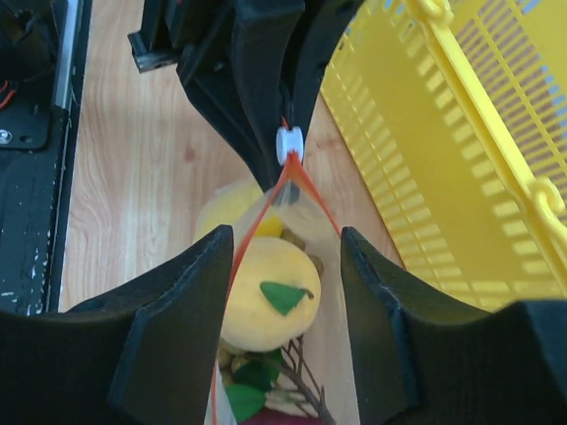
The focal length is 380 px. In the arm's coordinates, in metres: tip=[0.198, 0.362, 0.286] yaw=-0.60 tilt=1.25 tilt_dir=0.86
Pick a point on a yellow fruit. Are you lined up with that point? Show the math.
Yellow fruit: at (253, 327)
Where the gripper would land if lowered straight down: (242, 270)
Gap right in the image ≈ 0.010 m
Gap up in the image ≈ -0.032 m
Image right, in the arm's axes = (cos(yaw), sin(yaw)) = (cos(-0.60), sin(-0.60)) = (0.825, -0.565)
Image up, in the arm's axes = (-sin(yaw), cos(yaw)) = (0.565, 0.825)
Move = gap right · image right + gap up · image up = 0.010 · (0.825, -0.565) + (-0.032) · (0.565, 0.825) = (-0.010, -0.032) m
Target = tip + move = (0.198, 0.362) + (-0.010, -0.032) = (0.188, 0.330) m
Length of the move = √((-0.010)² + (-0.032)²) = 0.034 m
Lined up (within 0.02 m)? 0.034 ≥ 0.02, so no
